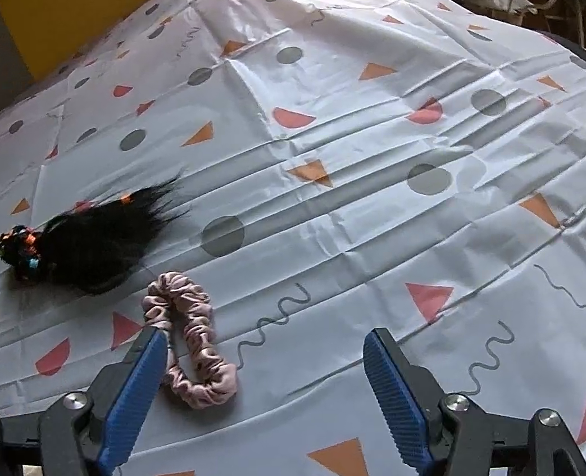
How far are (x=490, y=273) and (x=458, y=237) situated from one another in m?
0.030

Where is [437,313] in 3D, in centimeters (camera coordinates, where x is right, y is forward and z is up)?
(7.8, 17.1, -4.0)

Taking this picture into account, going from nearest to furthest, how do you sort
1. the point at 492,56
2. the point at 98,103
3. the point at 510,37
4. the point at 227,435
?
the point at 227,435, the point at 492,56, the point at 510,37, the point at 98,103

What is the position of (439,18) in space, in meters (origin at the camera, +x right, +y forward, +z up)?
(0.175, 0.315, 0.252)

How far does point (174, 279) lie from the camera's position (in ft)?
0.638

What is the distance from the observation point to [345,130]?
0.255 metres

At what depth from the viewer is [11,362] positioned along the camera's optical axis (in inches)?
7.58

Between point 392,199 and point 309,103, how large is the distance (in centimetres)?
12.0

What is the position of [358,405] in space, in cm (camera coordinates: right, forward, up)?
(3.4, 15.4, -8.2)

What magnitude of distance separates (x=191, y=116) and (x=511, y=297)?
29.9cm

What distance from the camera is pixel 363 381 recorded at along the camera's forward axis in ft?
0.526

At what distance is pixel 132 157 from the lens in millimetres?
291

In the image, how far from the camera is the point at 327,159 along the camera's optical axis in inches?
9.54

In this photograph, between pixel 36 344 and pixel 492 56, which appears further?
pixel 492 56

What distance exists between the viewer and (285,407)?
0.160 meters

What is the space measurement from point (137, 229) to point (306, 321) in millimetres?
130

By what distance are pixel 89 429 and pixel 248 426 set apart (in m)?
0.112

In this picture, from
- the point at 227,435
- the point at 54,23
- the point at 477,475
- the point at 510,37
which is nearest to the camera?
the point at 477,475

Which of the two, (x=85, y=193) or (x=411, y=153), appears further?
(x=85, y=193)

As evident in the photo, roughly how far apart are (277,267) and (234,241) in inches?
1.39

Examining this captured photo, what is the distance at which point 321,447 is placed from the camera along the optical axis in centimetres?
14.5

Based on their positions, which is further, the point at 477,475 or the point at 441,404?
the point at 441,404

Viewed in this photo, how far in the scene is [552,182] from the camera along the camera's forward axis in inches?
7.57
